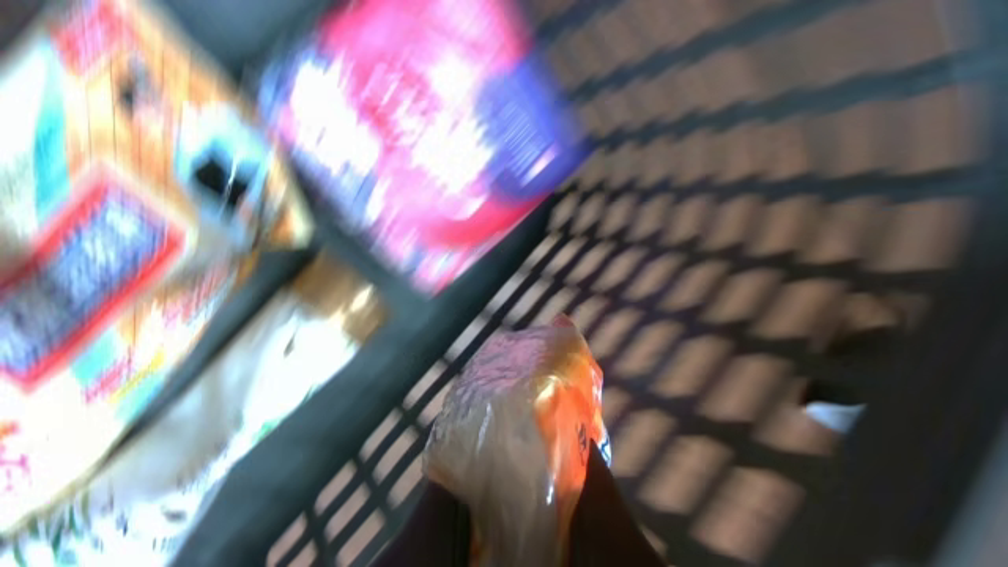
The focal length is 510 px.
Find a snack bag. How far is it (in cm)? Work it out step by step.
Location: (411, 107)
Opposite edges: (323, 205), (525, 34)
Apparent span = √((525 − 323)² + (205 − 34)²) = 265 px
Real span ≈ 12.5 cm
Depth = focal length × real span ÷ apparent span = 510 × 12.5 ÷ 265 = 24.1 cm
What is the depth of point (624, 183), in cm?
28.2
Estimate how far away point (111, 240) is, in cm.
21.2
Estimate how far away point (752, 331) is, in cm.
18.9
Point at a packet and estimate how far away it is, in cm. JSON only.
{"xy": [134, 229], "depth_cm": 21.3}
